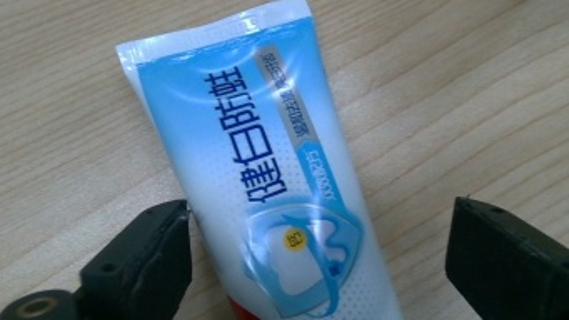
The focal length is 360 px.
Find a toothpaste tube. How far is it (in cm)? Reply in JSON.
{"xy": [226, 77], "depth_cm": 10.3}
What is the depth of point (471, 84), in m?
0.119
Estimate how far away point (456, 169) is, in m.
0.117
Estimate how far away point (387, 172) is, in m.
0.116
